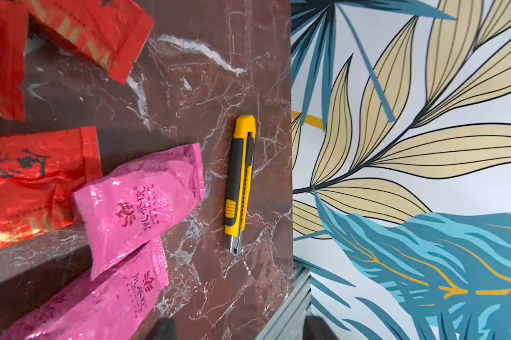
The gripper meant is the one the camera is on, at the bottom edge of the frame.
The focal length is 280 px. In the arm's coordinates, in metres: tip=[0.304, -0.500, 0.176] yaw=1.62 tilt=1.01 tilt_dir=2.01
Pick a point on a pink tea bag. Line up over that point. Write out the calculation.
Pink tea bag: pixel (132, 205)
Going straight down, the gripper lands at: (41, 232)
Error right in the picture ≈ 0.042 m
Error up in the picture ≈ 0.014 m
Picture right, in the arm's axes = (cos(yaw), sin(yaw)) = (cos(1.62), sin(1.62)) = (-0.049, 0.999)
Picture up, in the arm's axes = (-sin(yaw), cos(yaw)) = (-0.999, -0.049)
Move = error right × picture right + error up × picture up = 0.042 × (-0.049, 0.999) + 0.014 × (-0.999, -0.049) = (-0.016, 0.041) m
Goal = tip + move = (0.304, -0.500) + (-0.016, 0.041) = (0.288, -0.459) m
Distance to move = √((-0.016)² + 0.041²) = 0.044 m
Lined up already (within 0.02 m)? 0.044 ≥ 0.02, so no
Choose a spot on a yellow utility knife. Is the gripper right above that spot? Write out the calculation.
Yellow utility knife: pixel (241, 153)
Going straight down, the gripper lands at: (41, 232)
Error right in the picture ≈ 0.198 m
Error up in the picture ≈ 0.035 m
Picture right, in the arm's axes = (cos(yaw), sin(yaw)) = (cos(1.62), sin(1.62)) = (-0.049, 0.999)
Picture up, in the arm's axes = (-sin(yaw), cos(yaw)) = (-0.999, -0.049)
Move = error right × picture right + error up × picture up = 0.198 × (-0.049, 0.999) + 0.035 × (-0.999, -0.049) = (-0.045, 0.196) m
Goal = tip + move = (0.304, -0.500) + (-0.045, 0.196) = (0.259, -0.304) m
Distance to move = √((-0.045)² + 0.196²) = 0.201 m
Lined up (within 0.02 m)? 0.201 ≥ 0.02, so no
